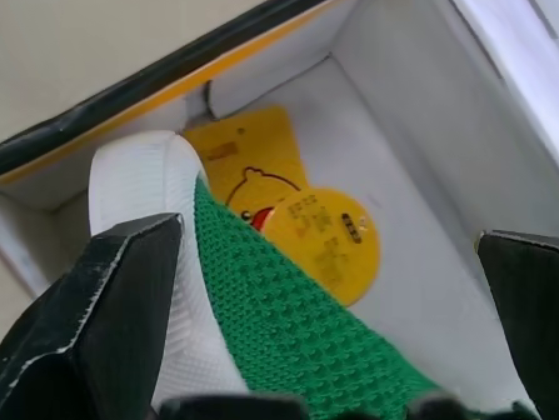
[request] I want to know how far pixel 395,394 is from the camera.
A. 108 mm
B. 56 mm
C. 15 mm
D. 29 mm
[reply] A.
[request] From the camera's point of view, is pixel 328,59 or pixel 199,323 farther away?
A. pixel 328,59
B. pixel 199,323
[reply] A.
[request] Given pixel 176,141 and pixel 271,150, return the one farther from the camera.
A. pixel 271,150
B. pixel 176,141
[reply] A.
[request] Can you measure pixel 328,59 to pixel 271,150?
A. 217 mm
B. 101 mm
C. 47 mm
[reply] C.
[request] Quick one: depth of pixel 263,225?
A. 354 mm
B. 166 mm
[reply] B.
